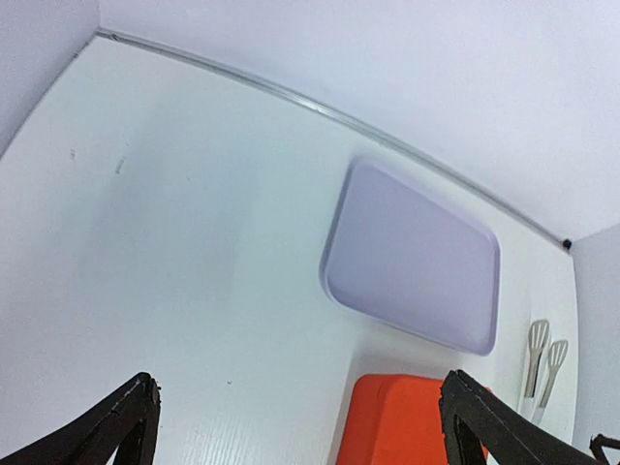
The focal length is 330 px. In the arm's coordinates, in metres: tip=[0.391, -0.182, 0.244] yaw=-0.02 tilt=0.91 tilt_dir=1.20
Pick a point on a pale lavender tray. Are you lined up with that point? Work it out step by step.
Pale lavender tray: pixel (410, 261)
Spot straight below the gripper: (200, 365)
Error right in the image ≈ 0.263 m
Error up in the image ≈ 0.137 m
Image right, in the arm's axes = (cos(yaw), sin(yaw)) = (cos(-0.02), sin(-0.02)) = (1.000, -0.020)
Image up, in the arm's axes = (-sin(yaw), cos(yaw)) = (0.020, 1.000)
Move = error right * image right + error up * image up = 0.263 * (1.000, -0.020) + 0.137 * (0.020, 1.000) = (0.266, 0.132) m
Goal = tip + move = (0.391, -0.182) + (0.266, 0.132) = (0.657, -0.050) m
Length of the move = sqrt(0.266^2 + 0.132^2) = 0.297 m
Lined up (within 0.02 m)? 0.297 >= 0.02, so no
